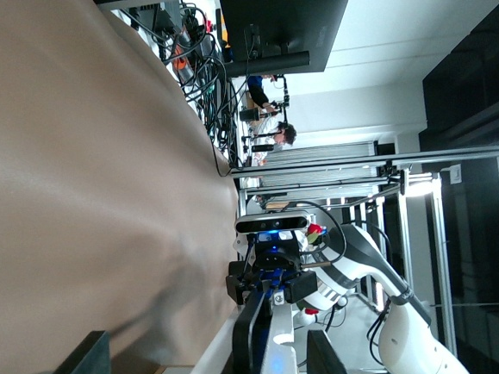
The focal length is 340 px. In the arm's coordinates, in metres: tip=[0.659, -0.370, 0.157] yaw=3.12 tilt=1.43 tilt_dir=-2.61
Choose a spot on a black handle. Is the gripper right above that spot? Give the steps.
Black handle: at (249, 331)
Going straight down, the gripper lands: left of the image
Offset right in the image ≈ 0.075 m
Offset up in the image ≈ 0.011 m
Image right, in the arm's axes = (cos(yaw), sin(yaw)) = (cos(3.12), sin(3.12)) = (-1.000, 0.022)
Image up, in the arm's axes = (-sin(yaw), cos(yaw)) = (-0.022, -1.000)
Move = offset right × image right + offset up × image up = 0.075 × (-1.000, 0.022) + 0.011 × (-0.022, -1.000) = (-0.075, -0.009) m
Goal = tip + move = (0.659, -0.370) + (-0.075, -0.009) = (0.584, -0.379) m
Length of the move = √((-0.075)² + (-0.009)²) = 0.076 m
Lined up (within 0.02 m)? 0.076 ≥ 0.02, so no
